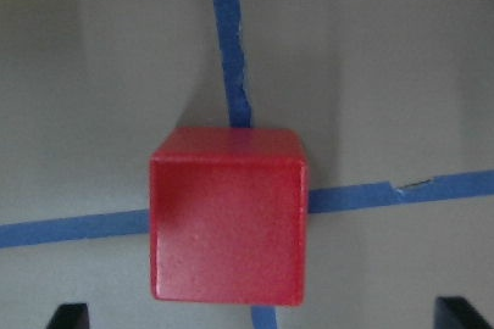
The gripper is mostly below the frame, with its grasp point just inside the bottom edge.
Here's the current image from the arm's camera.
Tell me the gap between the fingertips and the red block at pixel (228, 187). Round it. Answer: Around 4 cm to the red block at pixel (228, 187).
